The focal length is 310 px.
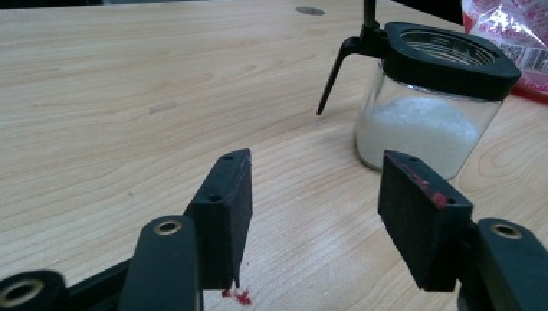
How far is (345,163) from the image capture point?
0.718 ft

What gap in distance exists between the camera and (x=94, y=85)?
0.265 metres

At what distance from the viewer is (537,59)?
0.326 metres

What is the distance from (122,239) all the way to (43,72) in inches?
7.95

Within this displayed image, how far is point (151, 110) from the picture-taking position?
246 millimetres

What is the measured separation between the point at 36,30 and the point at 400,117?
37.3 cm

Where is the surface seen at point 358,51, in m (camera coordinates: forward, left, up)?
(0.192, -0.053, 0.065)

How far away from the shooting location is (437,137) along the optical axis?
188 mm

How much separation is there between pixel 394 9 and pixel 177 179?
0.591 m

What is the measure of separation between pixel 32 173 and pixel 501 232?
222 millimetres

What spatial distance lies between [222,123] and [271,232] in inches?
4.19

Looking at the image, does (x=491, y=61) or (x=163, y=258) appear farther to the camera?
(x=491, y=61)

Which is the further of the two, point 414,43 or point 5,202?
point 414,43

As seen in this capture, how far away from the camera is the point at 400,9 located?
2.003 ft

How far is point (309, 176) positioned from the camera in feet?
0.672

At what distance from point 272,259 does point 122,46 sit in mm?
285

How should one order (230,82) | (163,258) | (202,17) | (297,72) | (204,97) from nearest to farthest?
(163,258), (204,97), (230,82), (297,72), (202,17)

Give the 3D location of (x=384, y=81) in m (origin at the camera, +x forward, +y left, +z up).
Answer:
(0.185, -0.067, 0.045)

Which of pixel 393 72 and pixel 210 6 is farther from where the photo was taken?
pixel 210 6

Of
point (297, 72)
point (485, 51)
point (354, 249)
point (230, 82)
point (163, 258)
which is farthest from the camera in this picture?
point (297, 72)

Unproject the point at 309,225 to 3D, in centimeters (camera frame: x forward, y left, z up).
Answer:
(17.4, -2.0, -3.9)

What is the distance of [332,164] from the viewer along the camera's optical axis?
217 millimetres

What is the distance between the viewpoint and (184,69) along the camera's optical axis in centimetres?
30.4
